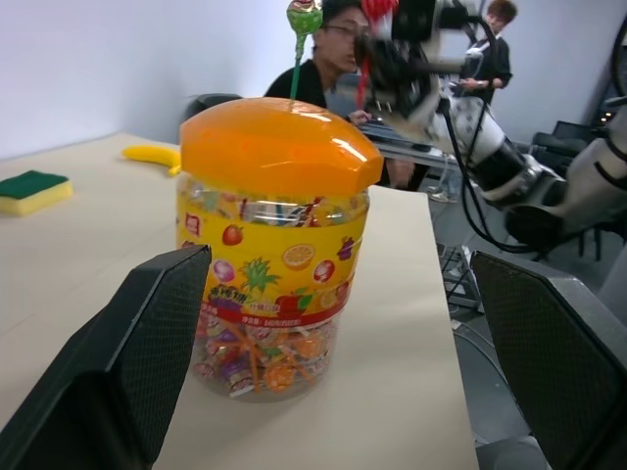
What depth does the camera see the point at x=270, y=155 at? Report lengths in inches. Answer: 8.0
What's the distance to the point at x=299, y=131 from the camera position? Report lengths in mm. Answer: 210
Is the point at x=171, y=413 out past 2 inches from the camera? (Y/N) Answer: Y
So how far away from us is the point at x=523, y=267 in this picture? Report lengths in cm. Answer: 8.1
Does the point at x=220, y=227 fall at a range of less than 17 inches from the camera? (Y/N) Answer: Y
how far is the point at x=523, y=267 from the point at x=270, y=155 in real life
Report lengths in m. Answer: 0.148
